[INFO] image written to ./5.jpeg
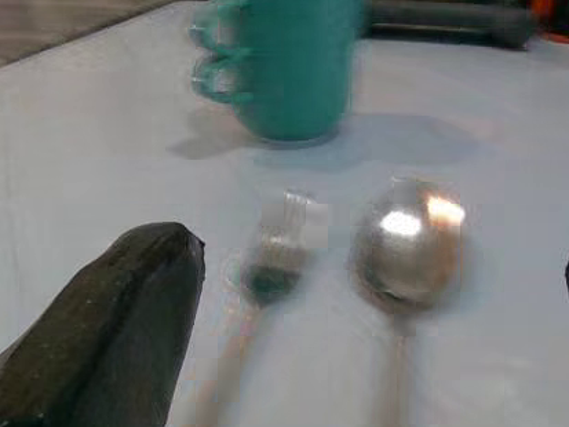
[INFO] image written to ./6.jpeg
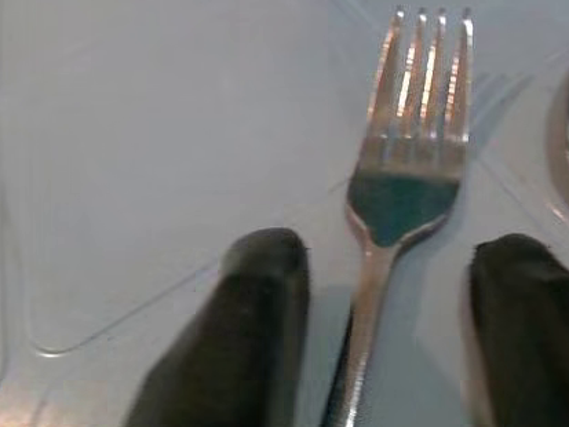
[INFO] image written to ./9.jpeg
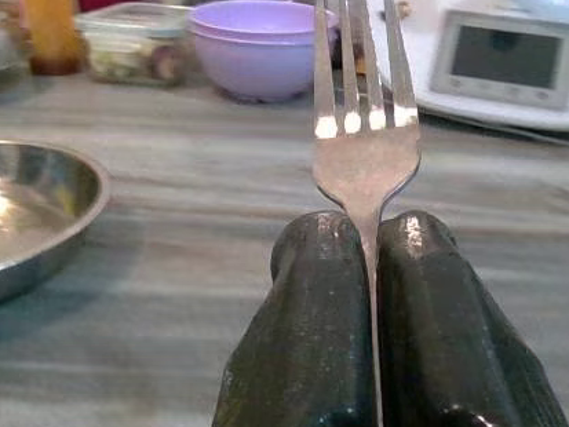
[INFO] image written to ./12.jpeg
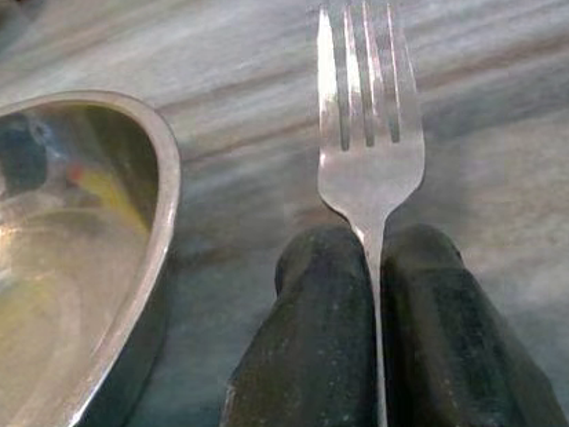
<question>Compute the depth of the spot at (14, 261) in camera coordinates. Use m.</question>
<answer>0.166 meters</answer>
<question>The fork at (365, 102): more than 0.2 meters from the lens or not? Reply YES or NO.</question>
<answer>NO</answer>
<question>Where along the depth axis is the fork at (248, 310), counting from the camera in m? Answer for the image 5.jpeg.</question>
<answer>0.204 meters</answer>
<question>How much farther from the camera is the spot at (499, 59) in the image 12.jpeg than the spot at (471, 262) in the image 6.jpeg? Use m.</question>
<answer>0.054 meters</answer>
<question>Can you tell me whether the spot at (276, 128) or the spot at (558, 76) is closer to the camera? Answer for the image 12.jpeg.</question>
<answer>the spot at (558, 76)</answer>
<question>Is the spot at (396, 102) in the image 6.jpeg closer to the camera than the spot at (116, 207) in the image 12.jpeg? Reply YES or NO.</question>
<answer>YES</answer>
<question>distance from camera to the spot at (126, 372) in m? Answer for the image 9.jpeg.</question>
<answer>0.224 meters</answer>
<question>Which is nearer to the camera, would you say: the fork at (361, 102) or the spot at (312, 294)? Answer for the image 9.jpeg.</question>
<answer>the spot at (312, 294)</answer>
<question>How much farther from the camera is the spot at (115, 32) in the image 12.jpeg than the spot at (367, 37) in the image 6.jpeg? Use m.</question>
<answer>0.147 meters</answer>
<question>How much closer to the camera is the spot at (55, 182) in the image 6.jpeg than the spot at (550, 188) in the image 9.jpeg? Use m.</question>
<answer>0.247 meters</answer>
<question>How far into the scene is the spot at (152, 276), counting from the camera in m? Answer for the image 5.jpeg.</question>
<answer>0.079 meters</answer>
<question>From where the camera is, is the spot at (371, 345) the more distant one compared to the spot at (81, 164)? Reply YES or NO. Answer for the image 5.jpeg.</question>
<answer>NO</answer>
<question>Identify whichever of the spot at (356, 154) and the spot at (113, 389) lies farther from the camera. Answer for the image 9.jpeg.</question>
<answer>the spot at (113, 389)</answer>
